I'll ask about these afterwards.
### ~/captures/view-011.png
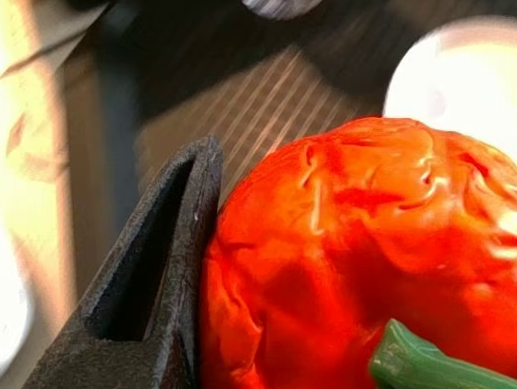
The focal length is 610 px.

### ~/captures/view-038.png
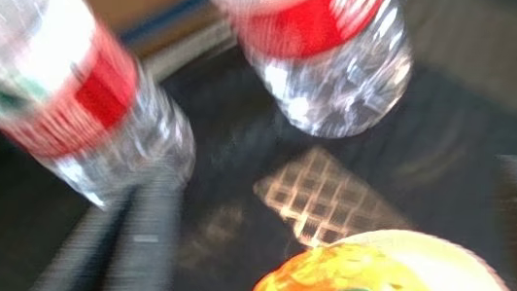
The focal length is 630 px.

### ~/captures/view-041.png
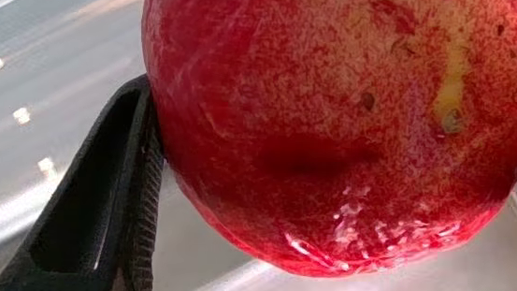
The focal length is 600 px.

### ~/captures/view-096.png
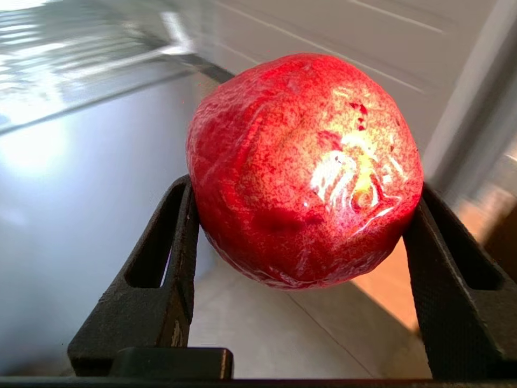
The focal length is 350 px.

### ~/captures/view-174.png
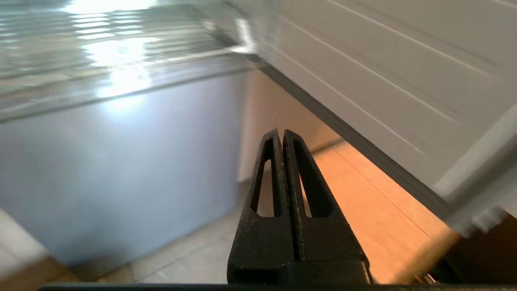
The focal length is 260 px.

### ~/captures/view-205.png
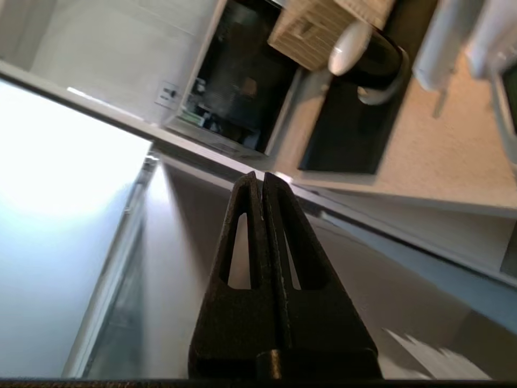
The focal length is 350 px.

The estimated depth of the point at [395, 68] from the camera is 579 mm.
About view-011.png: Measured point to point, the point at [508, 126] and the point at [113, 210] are 215 mm apart.
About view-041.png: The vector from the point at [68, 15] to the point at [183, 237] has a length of 117 mm.
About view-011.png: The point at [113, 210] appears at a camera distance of 346 mm.
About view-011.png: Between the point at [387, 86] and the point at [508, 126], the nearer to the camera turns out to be the point at [508, 126].
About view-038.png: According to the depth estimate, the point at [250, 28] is 240 mm from the camera.
